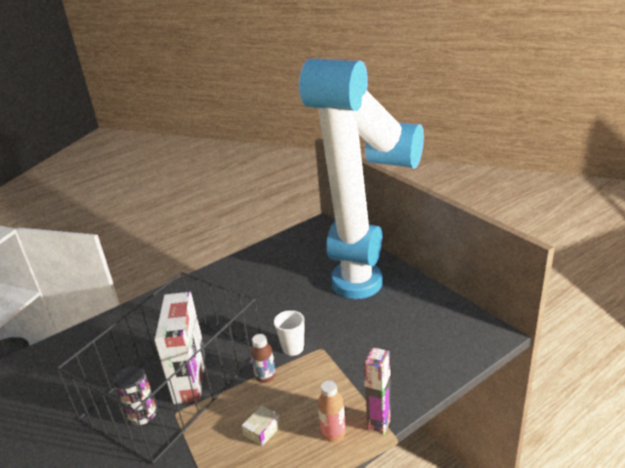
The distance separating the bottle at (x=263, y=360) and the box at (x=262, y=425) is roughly 16 cm.
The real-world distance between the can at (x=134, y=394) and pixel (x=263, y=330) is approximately 39 cm.
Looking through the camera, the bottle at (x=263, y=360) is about 138 cm away.
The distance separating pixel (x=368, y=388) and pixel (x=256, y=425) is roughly 26 cm.
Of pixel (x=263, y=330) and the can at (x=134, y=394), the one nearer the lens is the can at (x=134, y=394).
